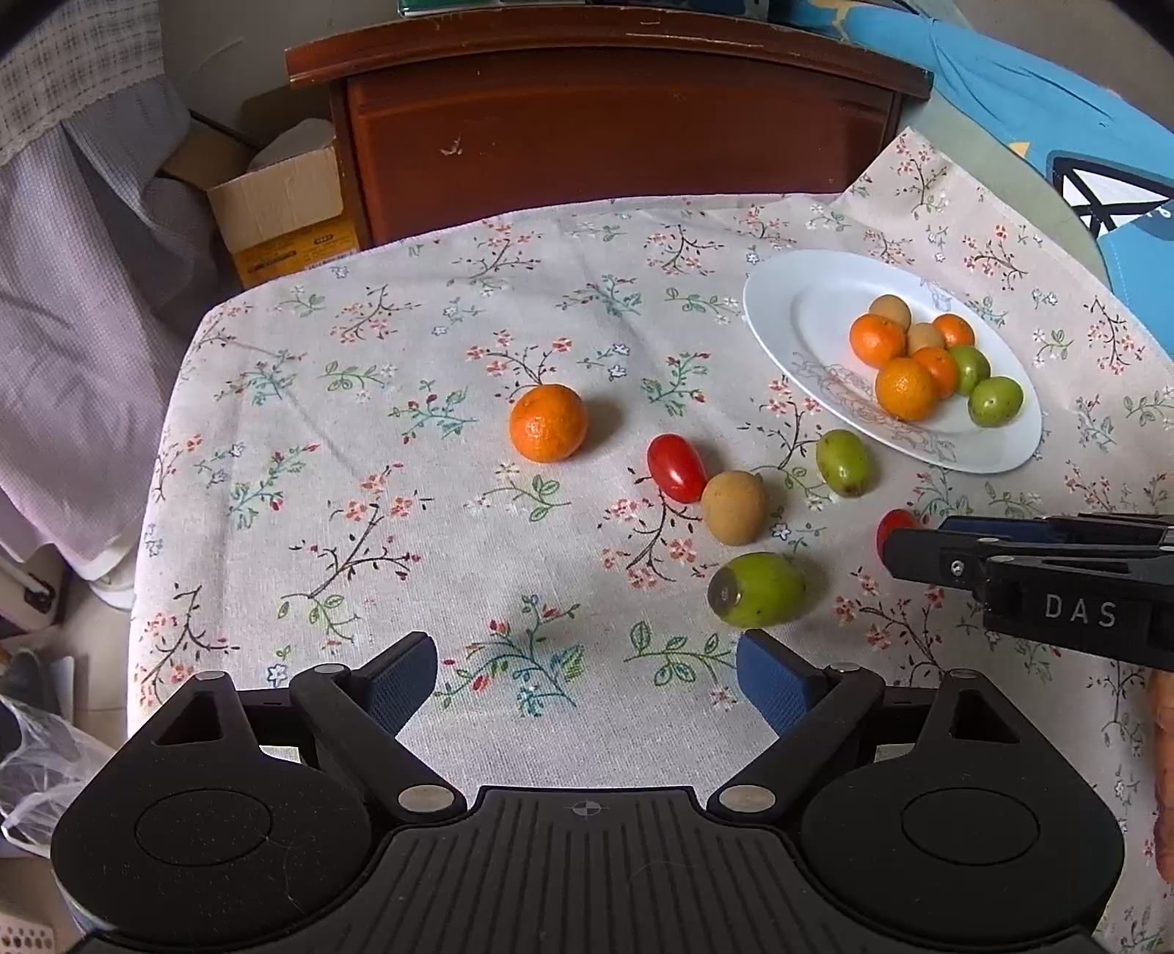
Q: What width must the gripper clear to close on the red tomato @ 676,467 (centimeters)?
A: 2.1 centimeters.
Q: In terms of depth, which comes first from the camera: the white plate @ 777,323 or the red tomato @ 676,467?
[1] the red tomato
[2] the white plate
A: [1]
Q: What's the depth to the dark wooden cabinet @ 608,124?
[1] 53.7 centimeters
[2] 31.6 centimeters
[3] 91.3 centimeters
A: [2]
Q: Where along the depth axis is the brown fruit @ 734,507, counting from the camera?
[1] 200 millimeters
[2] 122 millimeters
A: [1]
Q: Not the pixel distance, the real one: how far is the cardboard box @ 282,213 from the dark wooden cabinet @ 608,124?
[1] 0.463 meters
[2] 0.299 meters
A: [2]
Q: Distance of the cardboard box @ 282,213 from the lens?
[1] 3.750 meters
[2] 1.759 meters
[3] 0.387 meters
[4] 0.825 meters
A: [3]
